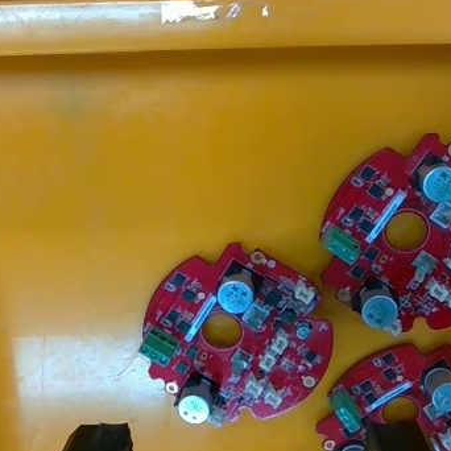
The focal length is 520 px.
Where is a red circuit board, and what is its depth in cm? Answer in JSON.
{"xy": [284, 305], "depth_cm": 24.3}
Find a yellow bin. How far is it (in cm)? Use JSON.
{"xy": [205, 20], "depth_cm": 15.1}
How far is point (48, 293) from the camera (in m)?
0.249
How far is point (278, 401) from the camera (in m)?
0.260
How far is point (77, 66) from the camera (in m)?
0.214
